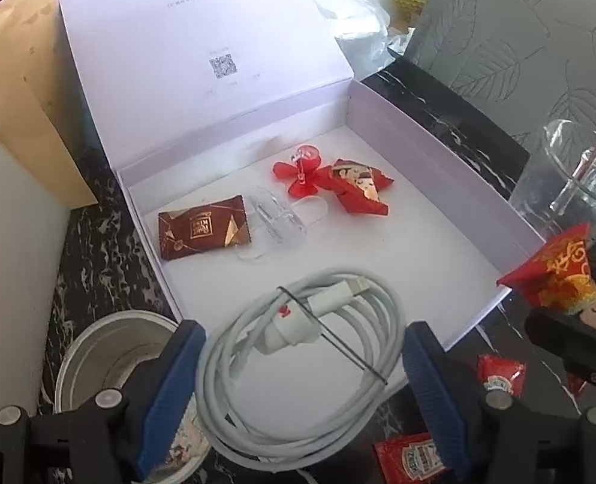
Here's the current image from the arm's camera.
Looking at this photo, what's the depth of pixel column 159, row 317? 18.4 cm
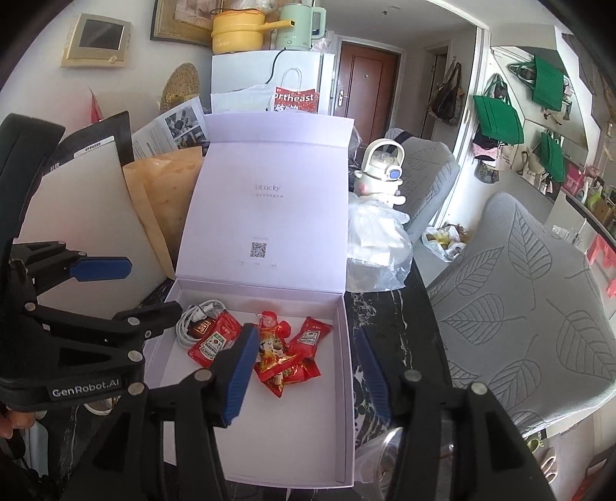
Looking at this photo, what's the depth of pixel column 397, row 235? 33.1 cm
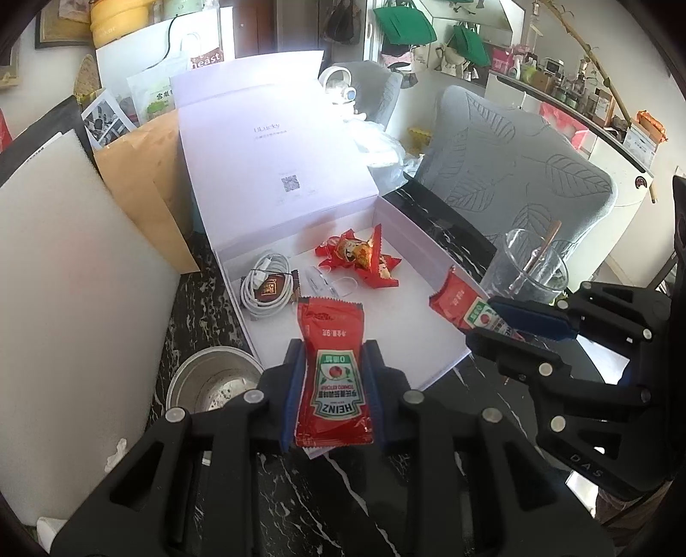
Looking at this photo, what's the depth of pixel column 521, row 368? 9.4 cm
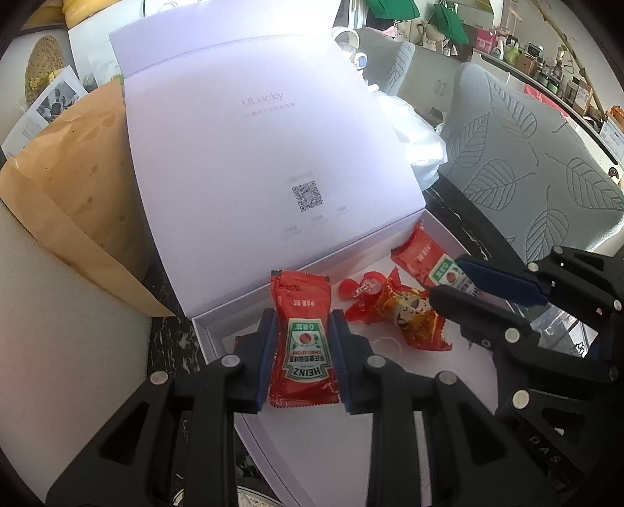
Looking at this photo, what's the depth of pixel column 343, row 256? 19.0 cm
